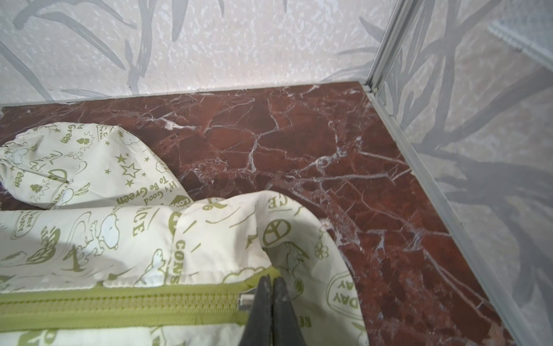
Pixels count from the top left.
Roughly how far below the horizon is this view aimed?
About 55 degrees.

